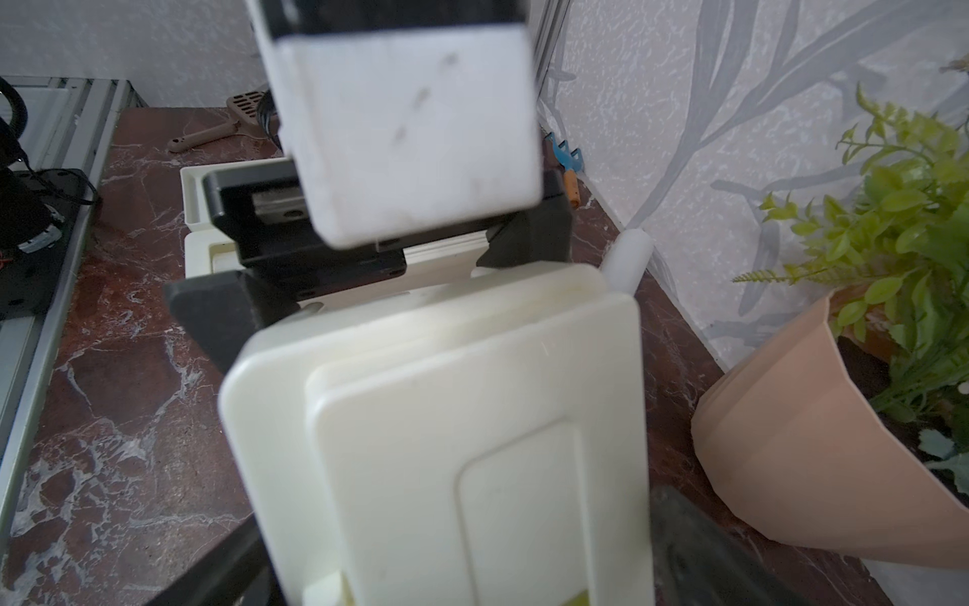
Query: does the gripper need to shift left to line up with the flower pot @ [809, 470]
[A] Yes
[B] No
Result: B
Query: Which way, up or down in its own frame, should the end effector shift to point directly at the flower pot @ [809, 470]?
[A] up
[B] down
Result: B
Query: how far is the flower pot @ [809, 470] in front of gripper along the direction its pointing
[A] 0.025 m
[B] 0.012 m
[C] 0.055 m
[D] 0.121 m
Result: D
